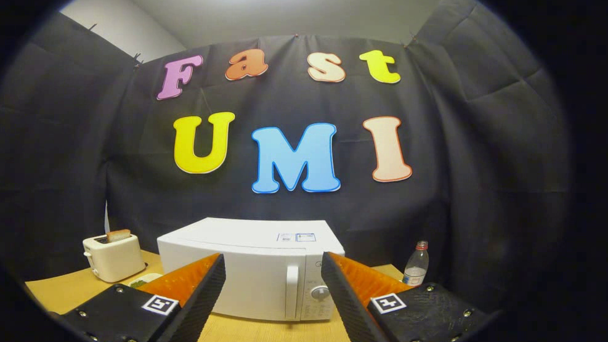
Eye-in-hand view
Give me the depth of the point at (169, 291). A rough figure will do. 71 mm.
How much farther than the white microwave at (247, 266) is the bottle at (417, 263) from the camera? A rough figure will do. 50 mm.
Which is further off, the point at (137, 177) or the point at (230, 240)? The point at (137, 177).
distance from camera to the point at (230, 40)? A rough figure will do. 900 mm.
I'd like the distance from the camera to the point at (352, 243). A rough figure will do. 677 mm.
